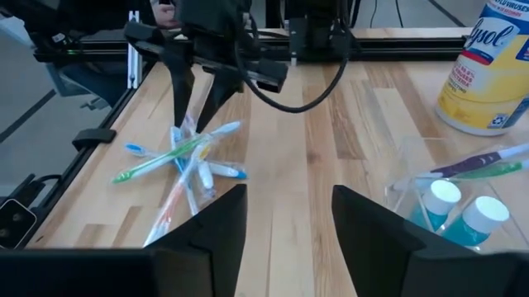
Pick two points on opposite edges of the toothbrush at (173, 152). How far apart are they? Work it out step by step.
Actual size ~ 19.0 cm
Edge pixels: (112, 182), (239, 122)
Apparent size = sqrt((239 - 112)**2 + (182 - 122)**2) = 140 px
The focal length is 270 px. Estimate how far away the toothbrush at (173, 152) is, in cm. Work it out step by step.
Distance from the camera = focal length * actual size / apparent size = 270 * 19.0 / 140 = 36.6 cm
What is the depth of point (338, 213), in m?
0.097
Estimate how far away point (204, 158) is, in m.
0.386
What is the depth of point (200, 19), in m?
0.243
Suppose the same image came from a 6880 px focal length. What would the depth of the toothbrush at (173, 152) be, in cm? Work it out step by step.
Distance from the camera = focal length * actual size / apparent size = 6880 * 19.0 / 140 = 933.7 cm
